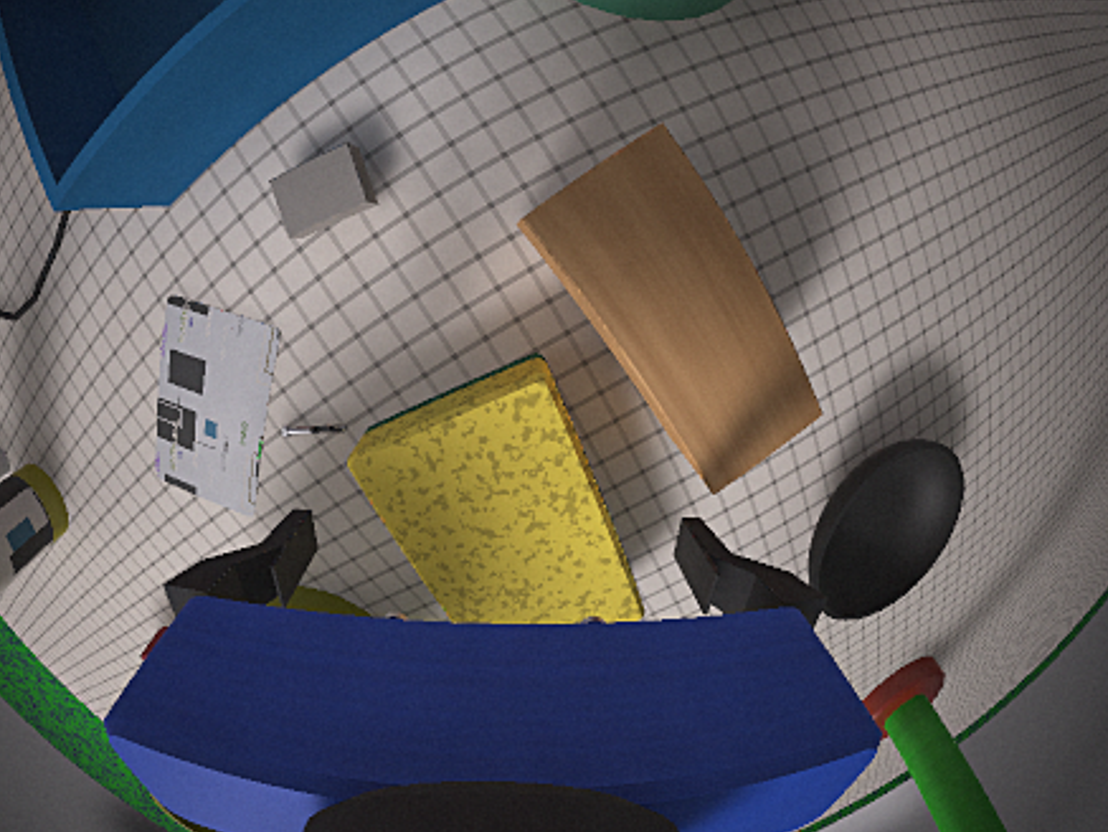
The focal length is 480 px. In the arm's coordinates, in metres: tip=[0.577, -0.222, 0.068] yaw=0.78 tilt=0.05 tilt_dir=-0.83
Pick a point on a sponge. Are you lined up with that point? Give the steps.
Sponge: at (498, 503)
Spot straight below the gripper: (497, 487)
Error right in the image ≈ 0.001 m
Error up in the image ≈ -0.006 m
Image right, in the arm's axes = (cos(yaw), sin(yaw)) = (cos(0.78), sin(0.78)) = (0.711, 0.703)
Image up, in the arm's axes = (-sin(yaw), cos(yaw)) = (-0.703, 0.711)
Move = error right × image right + error up × image up = 0.001 × (0.711, 0.703) + (-0.006) × (-0.703, 0.711) = (0.005, -0.004) m
New position = tip + move = (0.577, -0.222) + (0.005, -0.004) = (0.582, -0.226) m
Distance to move = √(0.005² + (-0.004)²) = 0.006 m
Lined up (within 0.02 m)? 0.006 < 0.02, so yes
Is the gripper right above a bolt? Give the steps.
Bolt: at (313, 429)
Spot straight below the gripper: (497, 487)
Error right in the image ≈ -0.069 m
Error up in the image ≈ 0.007 m
Image right, in the arm's axes = (cos(yaw), sin(yaw)) = (cos(0.78), sin(0.78)) = (0.711, 0.703)
Image up, in the arm's axes = (-sin(yaw), cos(yaw)) = (-0.703, 0.711)
Move = error right × image right + error up × image up = -0.069 × (0.711, 0.703) + 0.007 × (-0.703, 0.711) = (-0.054, -0.044) m
New position = tip + move = (0.577, -0.222) + (-0.054, -0.044) = (0.523, -0.266) m
Distance to move = √((-0.054)² + (-0.044)²) = 0.070 m
Lined up (within 0.02 m)? 0.070 ≥ 0.02, so no
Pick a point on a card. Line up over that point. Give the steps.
Card: at (214, 402)
Spot straight below the gripper: (497, 487)
Error right in the image ≈ -0.113 m
Error up in the image ≈ 0.018 m
Image right, in the arm's axes = (cos(yaw), sin(yaw)) = (cos(0.78), sin(0.78)) = (0.711, 0.703)
Image up, in the arm's axes = (-sin(yaw), cos(yaw)) = (-0.703, 0.711)
Move = error right × image right + error up × image up = -0.113 × (0.711, 0.703) + 0.018 × (-0.703, 0.711) = (-0.093, -0.067) m
New position = tip + move = (0.577, -0.222) + (-0.093, -0.067) = (0.484, -0.289) m
Distance to move = √((-0.093)² + (-0.067)²) = 0.115 m
Lined up to begin with (within 0.02 m)? 0.115 ≥ 0.02, so no
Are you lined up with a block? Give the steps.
Block: at (678, 305)
Spot straight below the gripper: (497, 487)
Error right in the image ≈ 0.044 m
Error up in the image ≈ 0.061 m
Image right, in the arm's axes = (cos(yaw), sin(yaw)) = (cos(0.78), sin(0.78)) = (0.711, 0.703)
Image up, in the arm's axes = (-sin(yaw), cos(yaw)) = (-0.703, 0.711)
Move = error right × image right + error up × image up = 0.044 × (0.711, 0.703) + 0.061 × (-0.703, 0.711) = (-0.012, 0.074) m
New position = tip + move = (0.577, -0.222) + (-0.012, 0.074) = (0.565, -0.148) m
Distance to move = √((-0.012)² + 0.074²) = 0.075 m
Lined up (within 0.02 m)? 0.075 ≥ 0.02, so no
